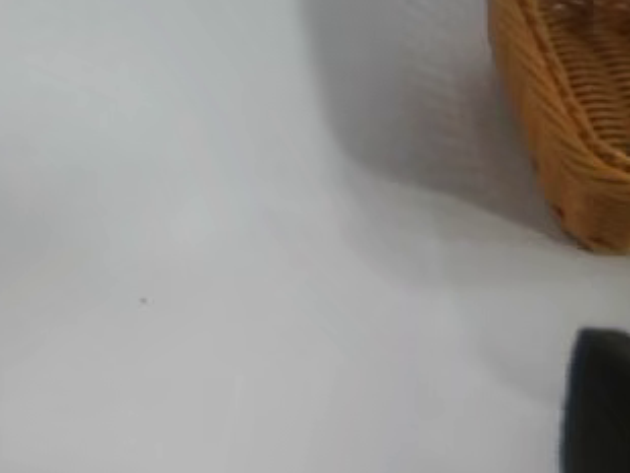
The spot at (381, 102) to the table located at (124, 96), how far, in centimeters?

12.2

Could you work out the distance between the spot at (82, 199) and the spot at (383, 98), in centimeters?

15.2

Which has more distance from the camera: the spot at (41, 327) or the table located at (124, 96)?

table located at (124, 96)

